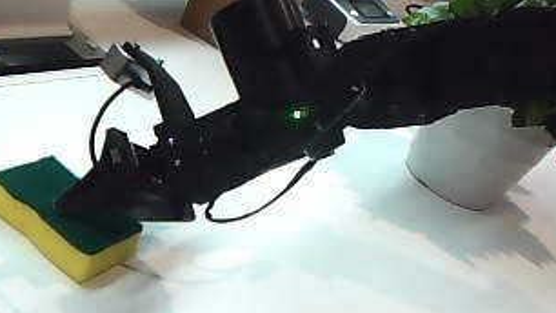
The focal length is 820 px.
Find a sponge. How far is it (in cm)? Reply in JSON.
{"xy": [84, 248], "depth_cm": 58.9}
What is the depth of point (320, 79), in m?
0.532
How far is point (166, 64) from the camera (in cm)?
98.1
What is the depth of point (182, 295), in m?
0.638
